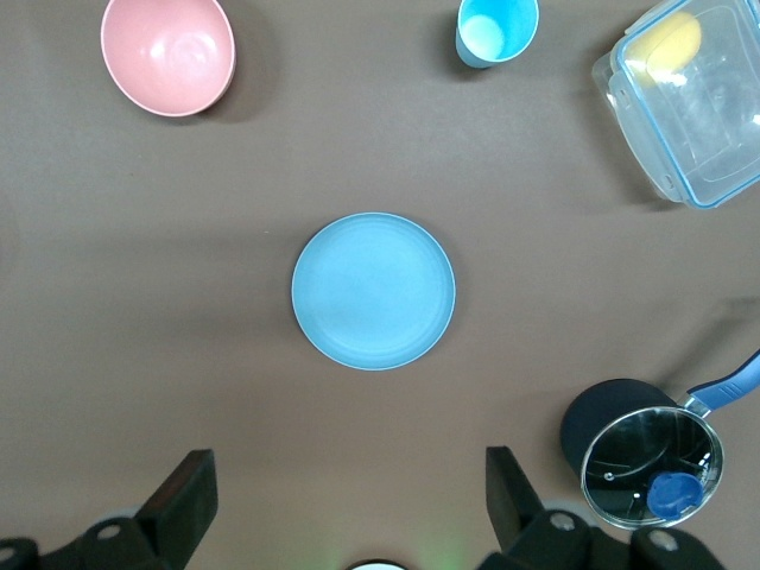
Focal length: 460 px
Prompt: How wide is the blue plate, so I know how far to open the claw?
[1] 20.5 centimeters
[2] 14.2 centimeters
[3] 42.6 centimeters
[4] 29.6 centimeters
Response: [1] 20.5 centimeters

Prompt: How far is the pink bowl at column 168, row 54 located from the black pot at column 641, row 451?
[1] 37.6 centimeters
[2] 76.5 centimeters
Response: [2] 76.5 centimeters

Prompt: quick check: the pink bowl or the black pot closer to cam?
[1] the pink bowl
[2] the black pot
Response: [1] the pink bowl

